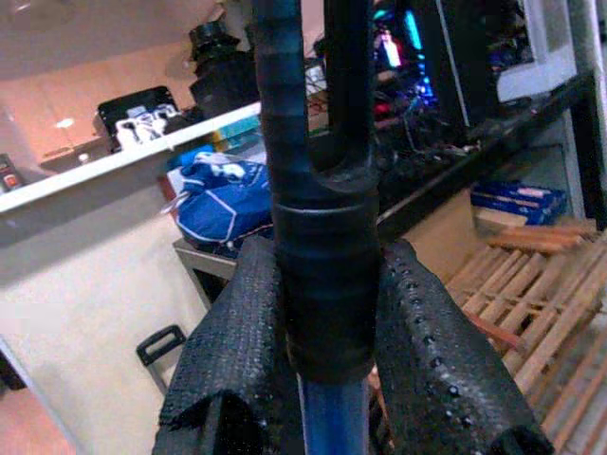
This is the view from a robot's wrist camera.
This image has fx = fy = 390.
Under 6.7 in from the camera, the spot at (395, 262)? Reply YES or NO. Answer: YES
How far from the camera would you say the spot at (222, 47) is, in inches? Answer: I'd say 48.4 in.
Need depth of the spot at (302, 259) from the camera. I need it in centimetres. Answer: Roughly 8.2 cm.
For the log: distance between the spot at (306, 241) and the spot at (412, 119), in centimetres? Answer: ~100.7 cm
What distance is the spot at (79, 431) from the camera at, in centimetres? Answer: Maybe 114.9 cm.
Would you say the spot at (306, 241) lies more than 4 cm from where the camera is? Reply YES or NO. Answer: YES
